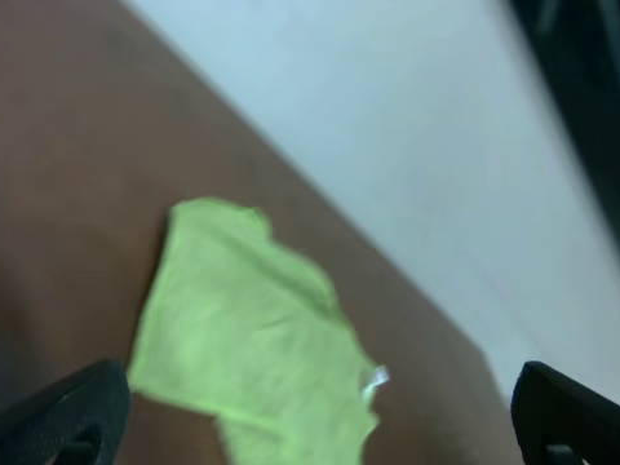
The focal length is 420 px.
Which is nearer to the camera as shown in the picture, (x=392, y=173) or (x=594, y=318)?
(x=392, y=173)

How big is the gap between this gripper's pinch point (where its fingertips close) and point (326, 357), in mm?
372

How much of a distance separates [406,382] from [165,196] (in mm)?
419

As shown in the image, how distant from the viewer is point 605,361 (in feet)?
3.931

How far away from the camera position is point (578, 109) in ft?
2.257

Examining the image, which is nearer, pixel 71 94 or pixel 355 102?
pixel 71 94

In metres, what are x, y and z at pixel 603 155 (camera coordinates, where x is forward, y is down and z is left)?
(0.750, -0.140, -0.536)

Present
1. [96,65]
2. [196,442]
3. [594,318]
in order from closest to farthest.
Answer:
1. [196,442]
2. [96,65]
3. [594,318]

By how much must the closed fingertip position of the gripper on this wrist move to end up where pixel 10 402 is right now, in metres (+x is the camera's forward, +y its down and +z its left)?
(0.108, 0.049, 0.146)

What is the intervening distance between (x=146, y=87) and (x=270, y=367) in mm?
309

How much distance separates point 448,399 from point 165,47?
2.211ft

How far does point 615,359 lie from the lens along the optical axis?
119.7 centimetres

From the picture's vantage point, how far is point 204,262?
0.370m

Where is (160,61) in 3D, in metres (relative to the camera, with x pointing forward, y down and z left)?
(0.487, -0.199, 0.173)

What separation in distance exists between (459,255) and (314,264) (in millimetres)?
453

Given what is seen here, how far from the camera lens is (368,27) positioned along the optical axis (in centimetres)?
57.7

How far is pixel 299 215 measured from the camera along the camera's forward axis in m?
0.583

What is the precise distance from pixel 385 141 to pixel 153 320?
0.509 m

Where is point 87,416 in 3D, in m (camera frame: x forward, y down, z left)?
(0.080, 0.035, 0.043)

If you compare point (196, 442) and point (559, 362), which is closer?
point (196, 442)

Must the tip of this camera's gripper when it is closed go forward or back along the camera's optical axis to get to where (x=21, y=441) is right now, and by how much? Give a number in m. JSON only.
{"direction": "back", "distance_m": 0.032}

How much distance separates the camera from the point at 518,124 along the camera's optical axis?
2.273 feet

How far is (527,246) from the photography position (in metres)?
0.876

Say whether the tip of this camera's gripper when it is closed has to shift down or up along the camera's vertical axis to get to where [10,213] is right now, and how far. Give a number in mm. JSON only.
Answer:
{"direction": "up", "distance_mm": 45}

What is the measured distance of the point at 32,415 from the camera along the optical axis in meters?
0.066

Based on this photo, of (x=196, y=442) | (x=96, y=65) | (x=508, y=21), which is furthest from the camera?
(x=508, y=21)

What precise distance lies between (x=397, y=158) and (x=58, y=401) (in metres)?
0.687
